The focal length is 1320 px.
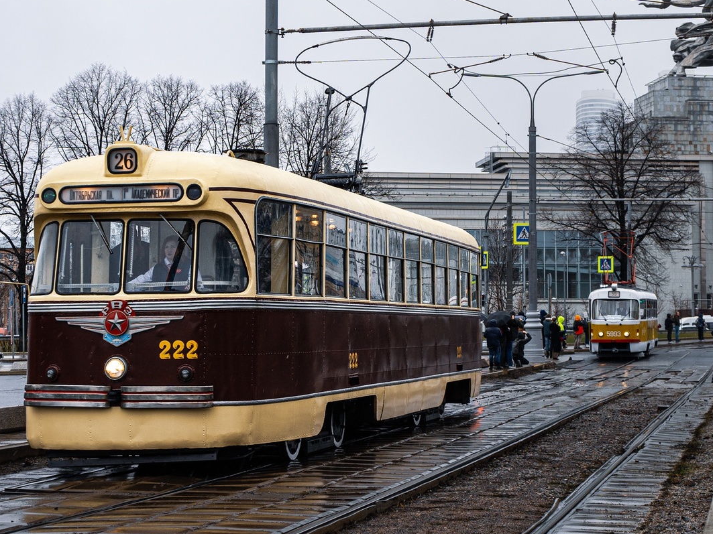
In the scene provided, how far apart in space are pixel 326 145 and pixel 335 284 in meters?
34.6

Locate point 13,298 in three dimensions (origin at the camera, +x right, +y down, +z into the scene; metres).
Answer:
(-19.26, 1.73, 76.09)

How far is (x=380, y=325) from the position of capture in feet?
51.5

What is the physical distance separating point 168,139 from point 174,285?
141ft

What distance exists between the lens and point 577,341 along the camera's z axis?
199 feet

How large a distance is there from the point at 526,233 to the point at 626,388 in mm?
14297

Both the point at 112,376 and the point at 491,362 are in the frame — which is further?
the point at 491,362

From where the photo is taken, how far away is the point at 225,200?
11997mm

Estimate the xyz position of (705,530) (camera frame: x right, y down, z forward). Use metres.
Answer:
(2.17, 1.64, 8.15)

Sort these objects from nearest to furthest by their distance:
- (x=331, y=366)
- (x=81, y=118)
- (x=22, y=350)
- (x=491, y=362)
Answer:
(x=331, y=366) → (x=491, y=362) → (x=81, y=118) → (x=22, y=350)

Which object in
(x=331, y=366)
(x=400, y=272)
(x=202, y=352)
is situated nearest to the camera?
(x=202, y=352)

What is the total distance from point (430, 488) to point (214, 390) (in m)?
2.10

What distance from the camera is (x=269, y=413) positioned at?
12388mm

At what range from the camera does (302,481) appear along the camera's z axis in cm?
1212

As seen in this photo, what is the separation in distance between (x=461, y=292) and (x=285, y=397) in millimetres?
7926

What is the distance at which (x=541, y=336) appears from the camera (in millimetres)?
41806

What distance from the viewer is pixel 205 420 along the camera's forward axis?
1175 centimetres

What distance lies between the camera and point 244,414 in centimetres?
1197

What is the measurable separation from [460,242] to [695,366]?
2394 cm

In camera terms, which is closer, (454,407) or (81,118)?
(454,407)

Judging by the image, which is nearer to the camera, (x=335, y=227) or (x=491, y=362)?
(x=335, y=227)

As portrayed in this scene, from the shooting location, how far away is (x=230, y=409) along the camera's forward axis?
39.0 ft

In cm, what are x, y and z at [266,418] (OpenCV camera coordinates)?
(-82, 139, 1232)
